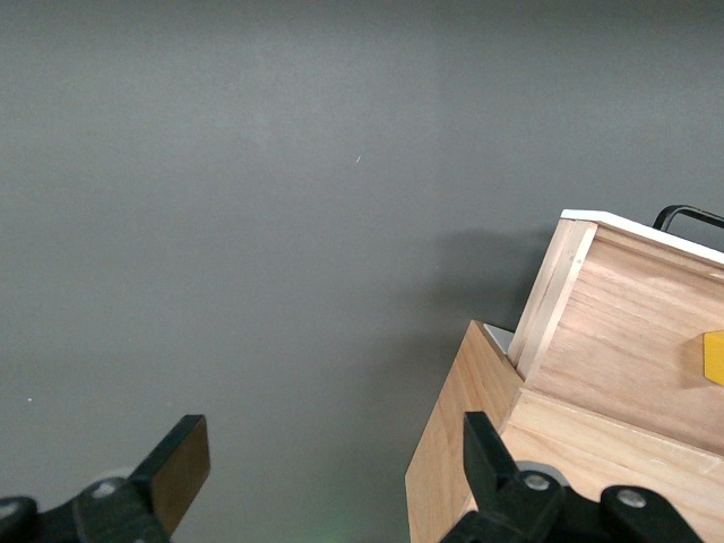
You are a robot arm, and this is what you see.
To line the gripper up with the drawer at (x=634, y=338), it needs to move 0.29 m right.
From the look of it, the drawer at (x=634, y=338) is 0.46 m from the camera.
